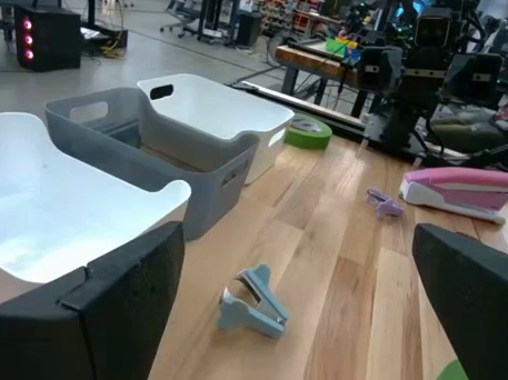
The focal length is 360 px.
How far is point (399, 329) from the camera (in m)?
0.318
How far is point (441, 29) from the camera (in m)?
0.514
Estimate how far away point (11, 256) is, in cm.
28.3
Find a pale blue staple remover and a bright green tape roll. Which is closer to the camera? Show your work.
Pale blue staple remover: at (264, 318), depth ≈ 27.2 cm
Bright green tape roll: at (308, 133), depth ≈ 64.3 cm
Comparison: 27.2 < 64.3
Closer: pale blue staple remover
